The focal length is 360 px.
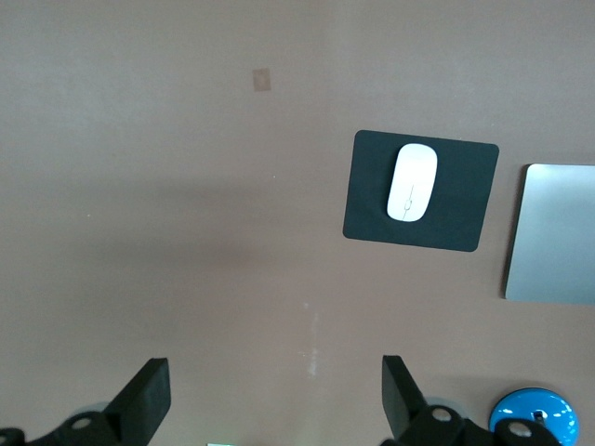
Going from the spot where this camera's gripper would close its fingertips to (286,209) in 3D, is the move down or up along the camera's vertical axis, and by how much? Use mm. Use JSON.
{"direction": "up", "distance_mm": 89}

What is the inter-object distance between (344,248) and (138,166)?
33.9cm

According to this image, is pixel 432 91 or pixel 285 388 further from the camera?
pixel 285 388

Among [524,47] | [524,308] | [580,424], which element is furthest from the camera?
[580,424]

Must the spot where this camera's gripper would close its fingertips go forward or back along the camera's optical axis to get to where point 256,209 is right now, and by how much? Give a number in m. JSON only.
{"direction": "forward", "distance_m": 0.390}

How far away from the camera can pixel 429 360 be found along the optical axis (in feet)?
1.968

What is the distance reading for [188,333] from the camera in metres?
0.613

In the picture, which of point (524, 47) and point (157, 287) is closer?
point (524, 47)

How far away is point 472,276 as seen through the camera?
561 millimetres

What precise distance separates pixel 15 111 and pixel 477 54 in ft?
2.211

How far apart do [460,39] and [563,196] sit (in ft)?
0.884

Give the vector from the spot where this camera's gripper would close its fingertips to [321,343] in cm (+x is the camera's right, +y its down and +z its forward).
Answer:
(4.5, 13.3, 43.9)

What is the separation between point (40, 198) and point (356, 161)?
501 mm

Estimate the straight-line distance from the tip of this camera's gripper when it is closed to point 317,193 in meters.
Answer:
0.397

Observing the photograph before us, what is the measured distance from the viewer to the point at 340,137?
0.521m

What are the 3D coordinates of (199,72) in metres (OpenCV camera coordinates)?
(-0.144, -0.221, 0.510)

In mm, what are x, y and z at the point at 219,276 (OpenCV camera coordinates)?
(-131, 80, 584)

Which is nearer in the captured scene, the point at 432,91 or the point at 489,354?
the point at 432,91

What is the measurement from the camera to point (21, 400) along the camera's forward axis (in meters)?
0.668

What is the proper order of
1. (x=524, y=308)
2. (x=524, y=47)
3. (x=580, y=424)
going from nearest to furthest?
(x=524, y=47), (x=524, y=308), (x=580, y=424)

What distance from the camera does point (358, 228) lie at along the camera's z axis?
552mm

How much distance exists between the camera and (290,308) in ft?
1.940

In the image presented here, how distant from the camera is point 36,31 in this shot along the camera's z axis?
1.668 ft

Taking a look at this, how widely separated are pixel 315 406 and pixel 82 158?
1.850ft

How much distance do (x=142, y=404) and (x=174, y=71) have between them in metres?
0.496

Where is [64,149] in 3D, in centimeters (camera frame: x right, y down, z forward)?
(-36.2, -12.0, 54.8)

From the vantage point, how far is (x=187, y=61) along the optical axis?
1.663 feet
